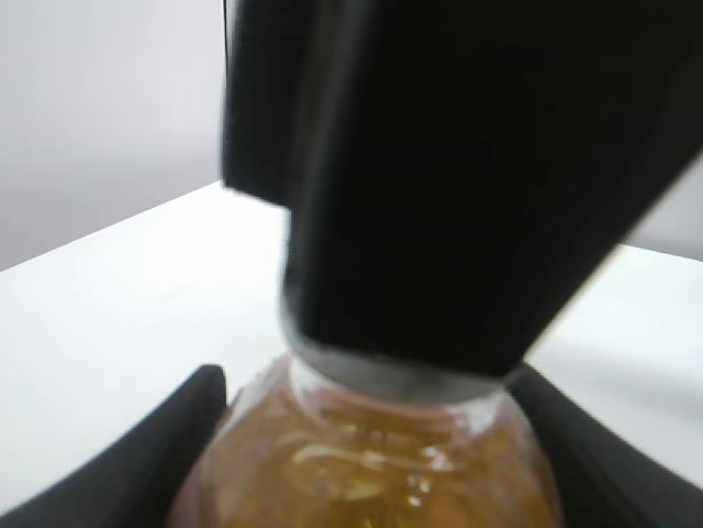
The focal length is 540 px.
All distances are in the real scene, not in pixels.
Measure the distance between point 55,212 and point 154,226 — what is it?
0.129m

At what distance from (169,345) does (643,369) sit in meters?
0.328

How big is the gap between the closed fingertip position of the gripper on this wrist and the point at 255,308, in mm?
307

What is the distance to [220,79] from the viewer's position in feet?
2.422

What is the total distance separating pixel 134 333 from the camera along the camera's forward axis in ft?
1.231

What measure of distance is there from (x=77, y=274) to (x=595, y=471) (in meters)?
0.446

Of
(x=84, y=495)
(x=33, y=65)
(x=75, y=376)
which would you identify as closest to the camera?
(x=84, y=495)

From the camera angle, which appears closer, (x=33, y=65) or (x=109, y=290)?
(x=109, y=290)

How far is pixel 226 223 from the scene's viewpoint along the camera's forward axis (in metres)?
0.560

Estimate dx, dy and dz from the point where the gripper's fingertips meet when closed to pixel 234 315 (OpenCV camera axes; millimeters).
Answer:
(-91, 17, 287)

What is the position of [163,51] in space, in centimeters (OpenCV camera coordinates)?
(-22.3, -23.1, 64.6)

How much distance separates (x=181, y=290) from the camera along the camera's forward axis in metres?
0.432

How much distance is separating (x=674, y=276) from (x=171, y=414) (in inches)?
21.42

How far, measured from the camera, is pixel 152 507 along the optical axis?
0.260 ft

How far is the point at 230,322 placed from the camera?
1.304 ft

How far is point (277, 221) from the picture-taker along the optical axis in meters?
0.578

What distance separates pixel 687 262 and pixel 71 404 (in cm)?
55.7

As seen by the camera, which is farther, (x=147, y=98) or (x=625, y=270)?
(x=147, y=98)

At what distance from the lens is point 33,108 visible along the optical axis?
53.2 cm

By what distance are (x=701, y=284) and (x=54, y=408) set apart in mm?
536

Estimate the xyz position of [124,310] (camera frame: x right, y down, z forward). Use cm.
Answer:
(-16.7, 4.8, 40.1)

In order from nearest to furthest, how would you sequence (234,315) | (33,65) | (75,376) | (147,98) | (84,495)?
(84,495) < (75,376) < (234,315) < (33,65) < (147,98)

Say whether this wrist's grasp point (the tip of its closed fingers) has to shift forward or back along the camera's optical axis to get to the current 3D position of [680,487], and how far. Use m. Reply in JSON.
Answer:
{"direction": "back", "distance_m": 0.046}

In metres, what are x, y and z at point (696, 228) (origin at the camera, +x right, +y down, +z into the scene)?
(0.363, -0.019, 0.574)

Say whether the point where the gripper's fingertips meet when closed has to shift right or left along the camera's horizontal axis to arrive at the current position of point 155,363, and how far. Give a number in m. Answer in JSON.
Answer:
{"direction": "left", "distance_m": 0.128}

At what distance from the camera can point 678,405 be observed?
1.144 ft
